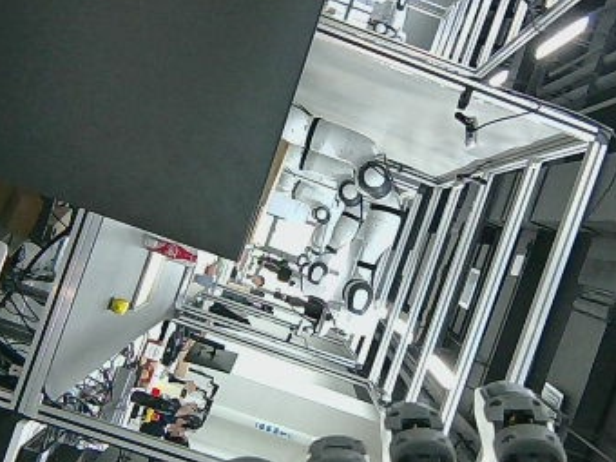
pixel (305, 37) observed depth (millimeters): 652
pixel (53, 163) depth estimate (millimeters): 686
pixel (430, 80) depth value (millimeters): 2222
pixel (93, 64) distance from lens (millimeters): 665
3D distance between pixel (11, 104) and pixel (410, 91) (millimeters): 1826
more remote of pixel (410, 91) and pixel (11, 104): pixel (410, 91)
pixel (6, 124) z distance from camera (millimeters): 685
